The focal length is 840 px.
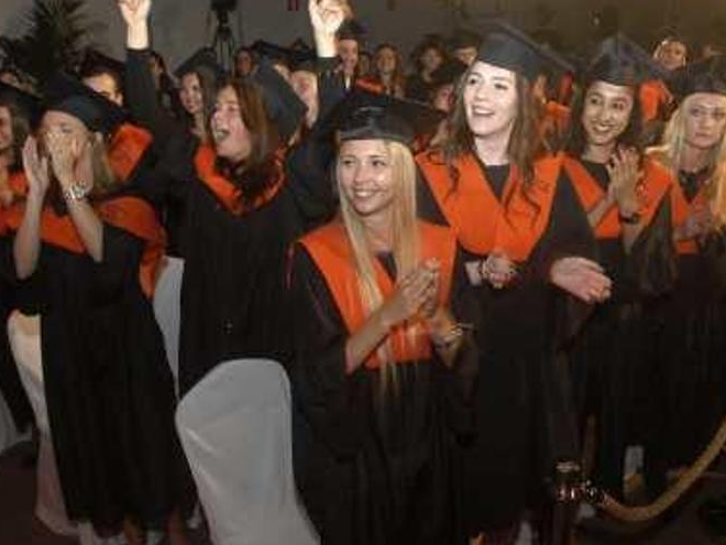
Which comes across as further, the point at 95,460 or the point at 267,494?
the point at 95,460

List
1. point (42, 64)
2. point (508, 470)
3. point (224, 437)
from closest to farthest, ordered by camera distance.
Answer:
1. point (224, 437)
2. point (508, 470)
3. point (42, 64)

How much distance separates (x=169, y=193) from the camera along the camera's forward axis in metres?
4.30

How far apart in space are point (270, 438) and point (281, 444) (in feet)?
0.16

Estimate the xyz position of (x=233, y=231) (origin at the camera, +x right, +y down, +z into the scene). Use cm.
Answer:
(-56, -18, 370)

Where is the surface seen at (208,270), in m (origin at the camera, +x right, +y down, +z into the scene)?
(-0.68, -0.01, 3.75)

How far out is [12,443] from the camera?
5203 millimetres

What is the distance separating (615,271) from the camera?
3.62 m

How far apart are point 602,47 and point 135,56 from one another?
2.08 meters

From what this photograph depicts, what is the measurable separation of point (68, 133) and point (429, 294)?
66.9 inches

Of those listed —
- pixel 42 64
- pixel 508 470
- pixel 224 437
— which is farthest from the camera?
pixel 42 64

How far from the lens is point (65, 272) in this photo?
345 cm

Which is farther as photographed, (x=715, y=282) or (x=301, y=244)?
(x=715, y=282)

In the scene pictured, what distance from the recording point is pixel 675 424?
4089mm

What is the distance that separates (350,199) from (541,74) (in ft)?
3.70

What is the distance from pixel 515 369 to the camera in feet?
11.0

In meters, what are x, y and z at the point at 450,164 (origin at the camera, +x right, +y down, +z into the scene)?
(0.35, -0.43, 3.37)

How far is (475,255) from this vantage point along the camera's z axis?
11.1 feet

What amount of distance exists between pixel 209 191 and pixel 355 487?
155 cm

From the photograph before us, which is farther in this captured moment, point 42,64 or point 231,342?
point 42,64

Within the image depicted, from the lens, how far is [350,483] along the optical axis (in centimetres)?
282

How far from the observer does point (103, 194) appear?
136 inches

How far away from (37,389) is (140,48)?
158 centimetres
